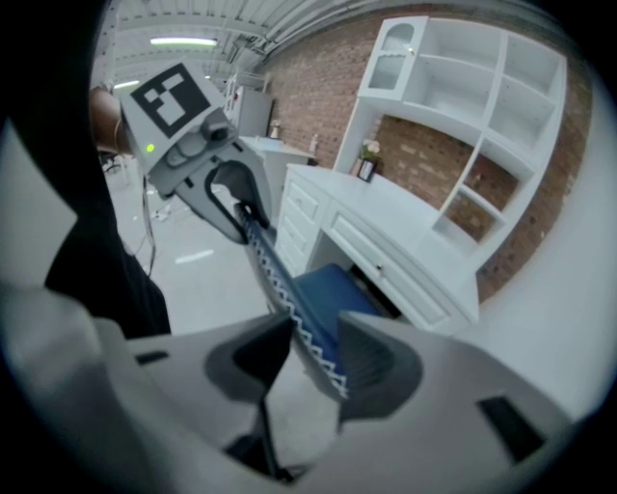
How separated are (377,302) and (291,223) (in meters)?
0.991

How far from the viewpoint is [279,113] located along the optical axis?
5.937ft

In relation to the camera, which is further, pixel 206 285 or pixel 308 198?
pixel 206 285

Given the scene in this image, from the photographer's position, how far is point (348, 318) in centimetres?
9.6

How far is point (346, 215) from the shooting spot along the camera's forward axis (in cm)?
51.7

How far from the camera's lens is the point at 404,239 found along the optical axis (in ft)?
1.359

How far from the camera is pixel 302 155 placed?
1345mm

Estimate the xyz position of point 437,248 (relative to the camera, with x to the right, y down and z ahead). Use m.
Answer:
(0.463, 0.021, 0.451)

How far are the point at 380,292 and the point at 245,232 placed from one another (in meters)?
1.282

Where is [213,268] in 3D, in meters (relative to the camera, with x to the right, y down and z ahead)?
(-0.750, 0.191, 0.925)

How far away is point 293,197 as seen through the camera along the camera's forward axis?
2.537 ft

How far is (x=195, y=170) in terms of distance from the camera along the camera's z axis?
0.111 m

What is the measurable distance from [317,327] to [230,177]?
8.38 inches

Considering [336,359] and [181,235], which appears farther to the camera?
[181,235]

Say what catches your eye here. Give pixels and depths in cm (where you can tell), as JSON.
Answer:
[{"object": "seat", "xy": [334, 286]}, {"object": "desk", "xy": [387, 236], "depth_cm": 40.9}]

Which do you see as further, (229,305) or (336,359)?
(229,305)

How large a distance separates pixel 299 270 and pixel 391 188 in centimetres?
82.3

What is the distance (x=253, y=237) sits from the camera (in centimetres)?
14.7
